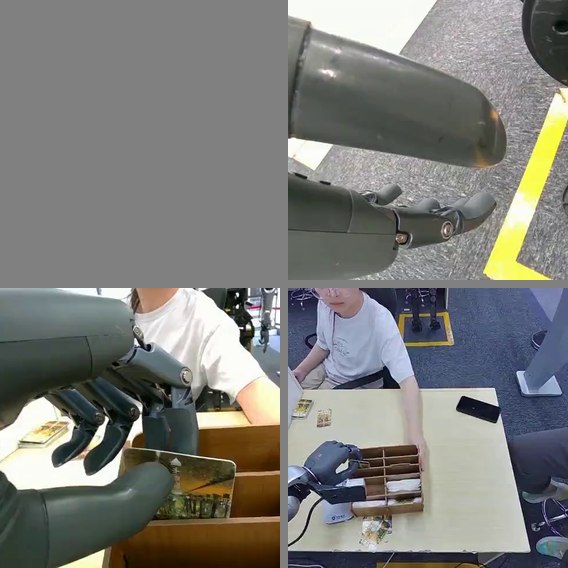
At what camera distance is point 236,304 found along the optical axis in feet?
5.716

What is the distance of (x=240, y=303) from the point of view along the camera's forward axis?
68.59 inches

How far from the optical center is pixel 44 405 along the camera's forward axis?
555mm

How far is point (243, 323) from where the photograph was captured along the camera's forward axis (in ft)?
5.858

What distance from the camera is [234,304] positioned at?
1744 mm

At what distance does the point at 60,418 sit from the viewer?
0.588m
